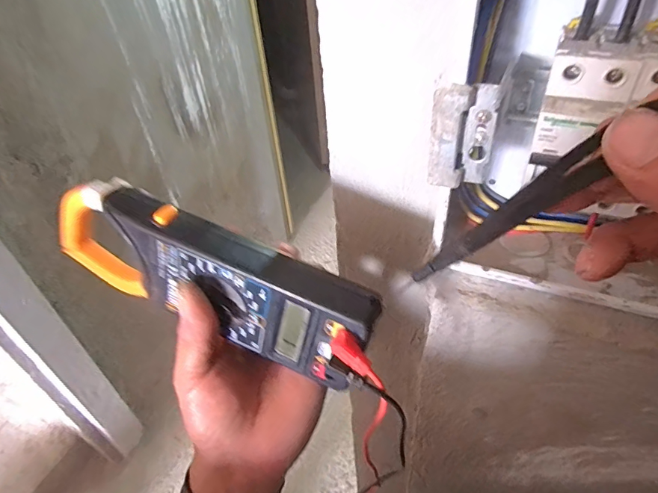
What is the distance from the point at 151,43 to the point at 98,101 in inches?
10.71

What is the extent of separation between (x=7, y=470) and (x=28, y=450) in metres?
0.069

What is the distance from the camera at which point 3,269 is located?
1092 millimetres

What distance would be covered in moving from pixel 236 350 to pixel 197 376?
0.037m

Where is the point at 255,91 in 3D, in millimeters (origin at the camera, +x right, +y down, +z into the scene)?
(-340, -717, 1940)

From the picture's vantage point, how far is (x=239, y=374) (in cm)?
27.5

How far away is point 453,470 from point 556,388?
199mm

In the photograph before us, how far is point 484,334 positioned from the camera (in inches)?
11.69

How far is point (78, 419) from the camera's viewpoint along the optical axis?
4.465 feet

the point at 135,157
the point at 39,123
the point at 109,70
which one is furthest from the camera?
the point at 135,157

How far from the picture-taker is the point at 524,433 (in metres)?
0.352

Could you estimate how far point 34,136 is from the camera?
1116mm

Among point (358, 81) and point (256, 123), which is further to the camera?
point (256, 123)

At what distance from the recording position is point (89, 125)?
4.063 ft

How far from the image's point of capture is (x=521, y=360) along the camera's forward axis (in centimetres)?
29.6

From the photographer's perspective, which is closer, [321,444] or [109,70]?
[109,70]

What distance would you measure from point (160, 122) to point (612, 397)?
151.9 centimetres

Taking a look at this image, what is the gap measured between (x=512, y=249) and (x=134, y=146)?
139.9 cm

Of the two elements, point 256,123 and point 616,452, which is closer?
point 616,452

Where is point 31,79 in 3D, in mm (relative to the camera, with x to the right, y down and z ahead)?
(-746, -418, 1051)

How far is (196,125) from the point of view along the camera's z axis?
5.316 ft

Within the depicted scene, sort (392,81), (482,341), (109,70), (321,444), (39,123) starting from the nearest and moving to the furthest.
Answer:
(392,81) → (482,341) → (39,123) → (109,70) → (321,444)

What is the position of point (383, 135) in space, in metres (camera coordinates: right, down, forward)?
(0.037, -0.074, 0.281)
